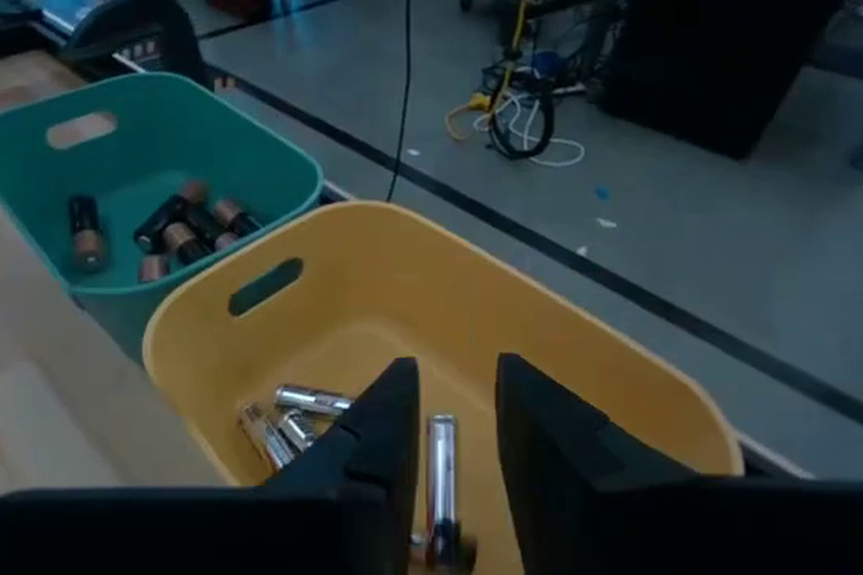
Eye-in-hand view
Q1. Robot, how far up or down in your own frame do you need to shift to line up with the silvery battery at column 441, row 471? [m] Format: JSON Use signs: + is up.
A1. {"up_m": -0.056}

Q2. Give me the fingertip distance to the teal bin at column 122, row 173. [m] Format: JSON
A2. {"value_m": 0.248}

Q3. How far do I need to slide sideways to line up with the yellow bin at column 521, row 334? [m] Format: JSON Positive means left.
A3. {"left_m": -0.030}

